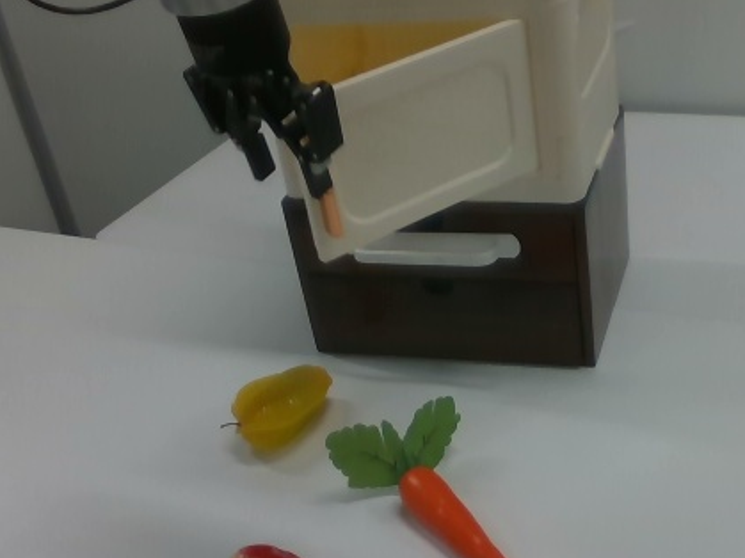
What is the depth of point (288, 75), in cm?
82.5
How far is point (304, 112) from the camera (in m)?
0.817
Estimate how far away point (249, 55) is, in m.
0.794
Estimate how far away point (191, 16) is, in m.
0.796
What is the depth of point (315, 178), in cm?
87.9
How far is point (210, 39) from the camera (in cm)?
78.3
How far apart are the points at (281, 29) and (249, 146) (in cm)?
12.7
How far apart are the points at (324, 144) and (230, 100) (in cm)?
8.3
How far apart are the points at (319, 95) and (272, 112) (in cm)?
4.7
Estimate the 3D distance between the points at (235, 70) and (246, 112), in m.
0.069
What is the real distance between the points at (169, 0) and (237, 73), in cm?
6.9
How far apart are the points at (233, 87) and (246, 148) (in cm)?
6.8
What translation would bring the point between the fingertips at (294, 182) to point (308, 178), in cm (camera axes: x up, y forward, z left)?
-0.3, -3.8, -1.7
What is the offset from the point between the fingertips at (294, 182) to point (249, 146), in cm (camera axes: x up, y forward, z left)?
2.8, -1.1, 3.6
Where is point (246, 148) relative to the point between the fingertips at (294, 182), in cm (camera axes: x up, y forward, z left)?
2.6, -1.4, 3.8
